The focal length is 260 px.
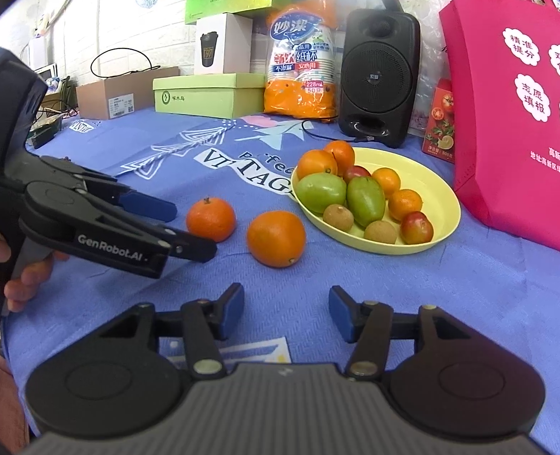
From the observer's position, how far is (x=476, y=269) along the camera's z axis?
0.184m

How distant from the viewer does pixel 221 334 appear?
90 mm

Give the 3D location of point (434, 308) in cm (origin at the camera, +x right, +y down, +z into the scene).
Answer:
(5.6, 3.0, 8.2)

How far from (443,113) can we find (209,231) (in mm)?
370

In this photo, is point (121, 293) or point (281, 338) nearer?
point (281, 338)

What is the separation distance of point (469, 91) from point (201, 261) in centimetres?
34.1

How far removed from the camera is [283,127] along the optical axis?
0.442 meters

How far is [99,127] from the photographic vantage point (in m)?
0.517

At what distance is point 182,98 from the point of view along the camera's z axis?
0.521m

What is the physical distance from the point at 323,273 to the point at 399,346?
7.9 cm

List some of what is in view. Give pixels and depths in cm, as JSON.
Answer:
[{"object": "smooth orange", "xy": [276, 238], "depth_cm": 17.8}]

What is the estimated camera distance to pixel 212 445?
0.034 metres

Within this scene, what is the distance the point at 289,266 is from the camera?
19.2 centimetres

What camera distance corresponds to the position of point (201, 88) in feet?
1.575

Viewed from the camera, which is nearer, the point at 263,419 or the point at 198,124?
the point at 263,419

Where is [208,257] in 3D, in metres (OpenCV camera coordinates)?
(-0.052, 0.022, 0.186)

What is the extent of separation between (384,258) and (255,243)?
4.04 inches

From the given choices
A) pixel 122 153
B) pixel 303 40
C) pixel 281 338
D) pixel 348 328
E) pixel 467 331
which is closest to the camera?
pixel 467 331
